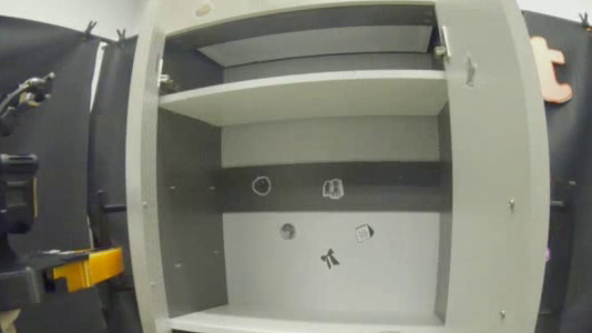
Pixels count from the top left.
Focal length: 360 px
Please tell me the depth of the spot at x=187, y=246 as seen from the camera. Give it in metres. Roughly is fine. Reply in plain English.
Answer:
From where the picture was taken, the spot at x=187, y=246 is about 0.68 m away.
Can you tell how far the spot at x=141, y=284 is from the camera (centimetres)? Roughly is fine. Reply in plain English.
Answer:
In camera coordinates, the spot at x=141, y=284 has a depth of 50 cm.
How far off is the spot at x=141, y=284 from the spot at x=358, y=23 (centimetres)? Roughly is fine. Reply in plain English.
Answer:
The real-world distance between the spot at x=358, y=23 and the spot at x=141, y=284 is approximately 65 cm.
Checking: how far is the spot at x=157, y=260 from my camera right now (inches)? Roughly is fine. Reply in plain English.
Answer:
Seen from the camera, the spot at x=157, y=260 lies at a depth of 22 in.
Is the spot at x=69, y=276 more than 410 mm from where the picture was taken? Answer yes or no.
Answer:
no
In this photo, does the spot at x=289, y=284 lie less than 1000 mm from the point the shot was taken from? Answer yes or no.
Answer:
yes
